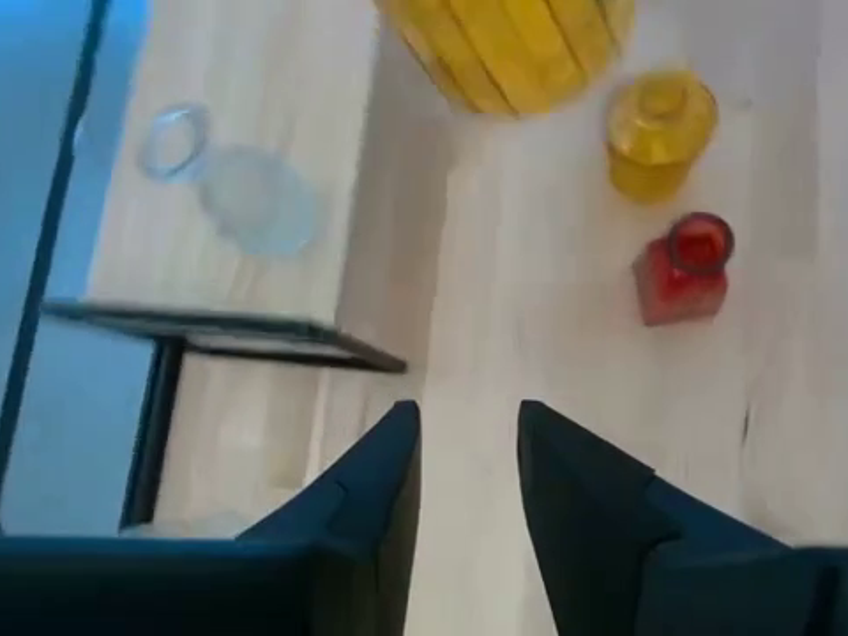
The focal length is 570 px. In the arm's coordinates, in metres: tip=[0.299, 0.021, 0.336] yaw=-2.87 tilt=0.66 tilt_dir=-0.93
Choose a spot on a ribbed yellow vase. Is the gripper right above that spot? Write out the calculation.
Ribbed yellow vase: pixel (511, 53)
Where the gripper would land: (553, 462)
Error right in the image ≈ 0.013 m (measured in the arm's xy plane; from this camera angle, the point appears left of the landing spot)
Error up in the image ≈ 0.079 m
Image right, in the arm's axes = (cos(yaw), sin(yaw)) = (cos(-2.87), sin(-2.87)) = (-0.963, -0.268)
Image up, in the arm's axes = (-sin(yaw), cos(yaw)) = (0.268, -0.963)
Move = error right · image right + error up · image up = 0.013 · (-0.963, -0.268) + 0.079 · (0.268, -0.963) = (0.009, -0.080) m
Goal = tip + move = (0.299, 0.021) + (0.009, -0.080) = (0.308, -0.059) m
Distance to move = √(0.009² + (-0.080)²) = 0.081 m
Lined up (within 0.02 m)? 0.081 ≥ 0.02, so no
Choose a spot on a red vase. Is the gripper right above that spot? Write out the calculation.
Red vase: pixel (681, 264)
Where the gripper would land: (553, 462)
Error right in the image ≈ 0.086 m
Error up in the image ≈ 0.110 m
Image right, in the arm's axes = (cos(yaw), sin(yaw)) = (cos(-2.87), sin(-2.87)) = (-0.963, -0.268)
Image up, in the arm's axes = (-sin(yaw), cos(yaw)) = (0.268, -0.963)
Move = error right · image right + error up · image up = 0.086 · (-0.963, -0.268) + 0.110 · (0.268, -0.963) = (-0.053, -0.129) m
Goal = tip + move = (0.299, 0.021) + (-0.053, -0.129) = (0.246, -0.108) m
Distance to move = √((-0.053)² + (-0.129)²) = 0.139 m
Lined up (within 0.02 m)? 0.139 ≥ 0.02, so no
